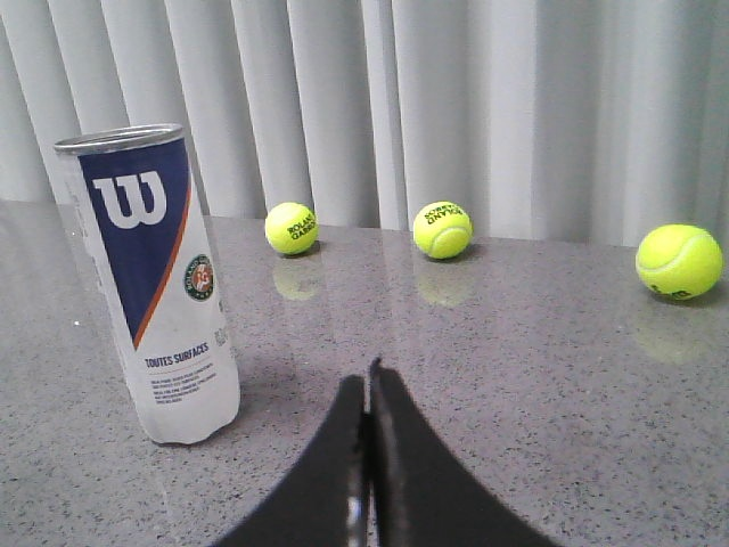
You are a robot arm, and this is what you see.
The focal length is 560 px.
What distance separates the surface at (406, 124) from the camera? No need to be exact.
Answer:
about 28 in
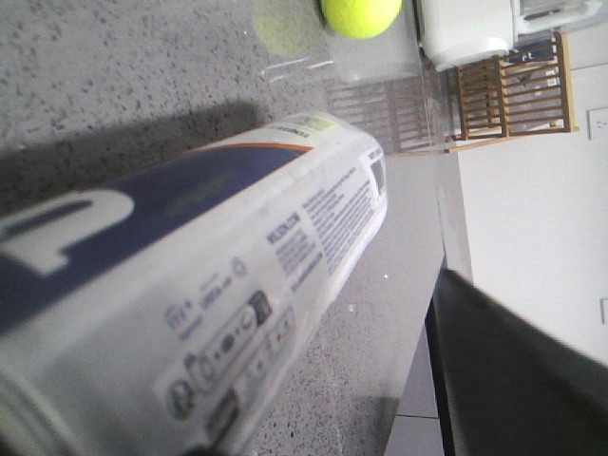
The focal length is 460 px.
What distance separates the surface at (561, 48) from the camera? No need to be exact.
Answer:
about 39 in
